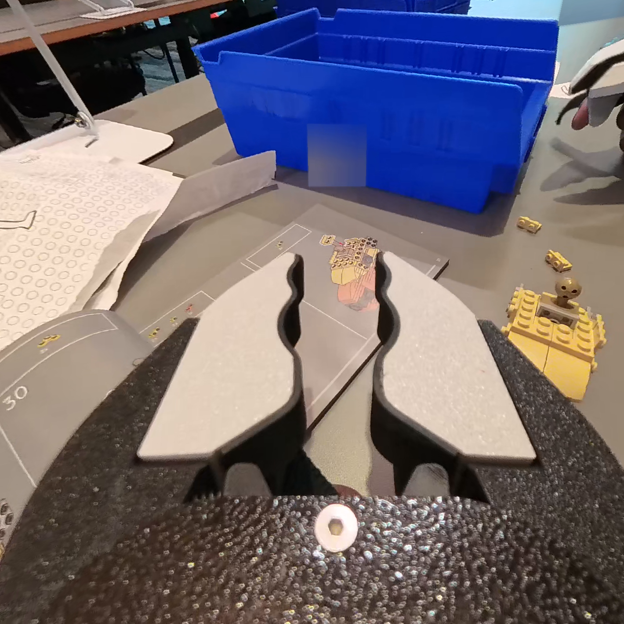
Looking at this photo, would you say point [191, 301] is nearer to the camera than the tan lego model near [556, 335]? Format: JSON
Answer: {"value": false}
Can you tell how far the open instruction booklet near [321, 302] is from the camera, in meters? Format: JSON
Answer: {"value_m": 0.233}
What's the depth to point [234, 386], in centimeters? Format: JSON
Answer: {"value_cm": 7.7}
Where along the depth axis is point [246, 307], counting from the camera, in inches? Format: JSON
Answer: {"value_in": 3.9}
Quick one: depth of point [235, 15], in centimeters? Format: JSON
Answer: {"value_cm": 197.6}
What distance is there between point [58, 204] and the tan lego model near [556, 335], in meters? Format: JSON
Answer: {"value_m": 0.323}
